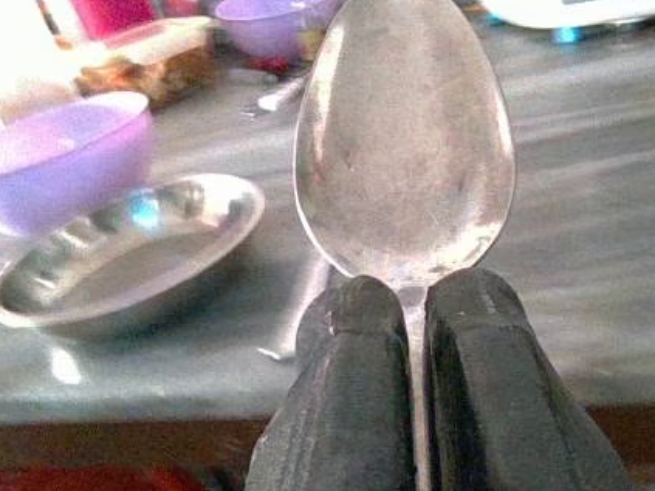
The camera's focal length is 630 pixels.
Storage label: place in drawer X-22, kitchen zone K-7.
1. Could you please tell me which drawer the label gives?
Drawer X-22
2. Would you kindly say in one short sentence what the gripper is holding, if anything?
The gripper is holding a metal spoon.
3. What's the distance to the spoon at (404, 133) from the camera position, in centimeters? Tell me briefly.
About 12.9 centimetres from the camera.
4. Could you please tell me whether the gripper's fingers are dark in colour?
Yes, they are.
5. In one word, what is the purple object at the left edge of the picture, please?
Bowl
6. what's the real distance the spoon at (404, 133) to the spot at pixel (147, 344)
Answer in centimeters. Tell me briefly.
18.9 centimetres
